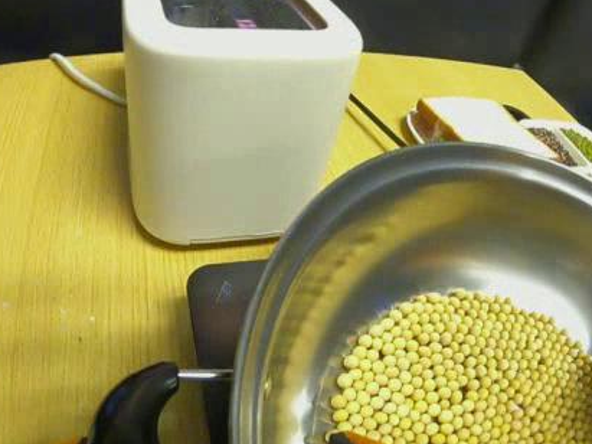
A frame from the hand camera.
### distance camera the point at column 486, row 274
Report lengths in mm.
246 mm

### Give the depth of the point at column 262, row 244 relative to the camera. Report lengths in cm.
32.3 cm

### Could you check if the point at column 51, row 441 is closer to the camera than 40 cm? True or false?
True

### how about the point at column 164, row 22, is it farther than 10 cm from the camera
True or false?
True

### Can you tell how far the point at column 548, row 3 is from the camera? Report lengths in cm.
70.6 cm

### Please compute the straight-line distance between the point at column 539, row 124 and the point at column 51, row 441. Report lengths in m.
0.555 m

